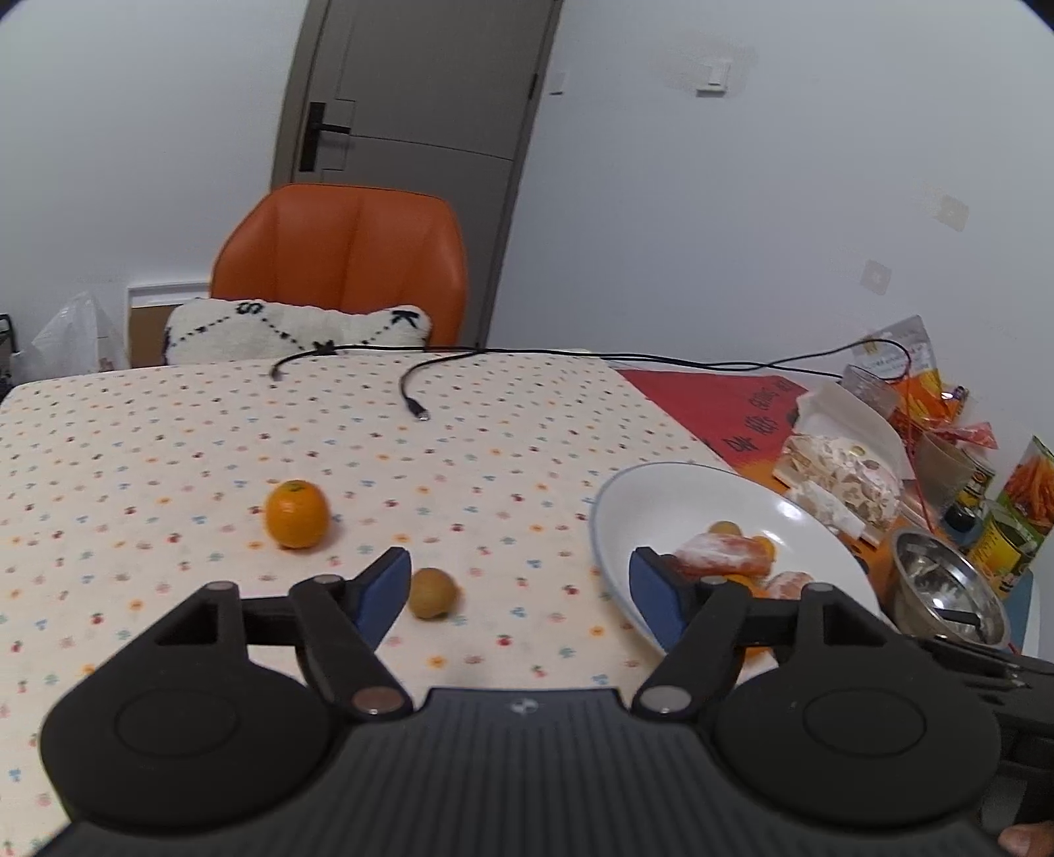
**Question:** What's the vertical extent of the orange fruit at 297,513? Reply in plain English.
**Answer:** The orange fruit at 297,513 stands 3.3 cm high.

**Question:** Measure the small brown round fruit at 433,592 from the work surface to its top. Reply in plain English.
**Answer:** The small brown round fruit at 433,592 stands 2.2 cm high.

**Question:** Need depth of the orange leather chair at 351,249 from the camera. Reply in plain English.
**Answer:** The orange leather chair at 351,249 is at a depth of 83.2 cm.

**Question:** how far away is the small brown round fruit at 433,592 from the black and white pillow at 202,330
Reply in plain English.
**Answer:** The black and white pillow at 202,330 and the small brown round fruit at 433,592 sit about 70.3 cm from each other.

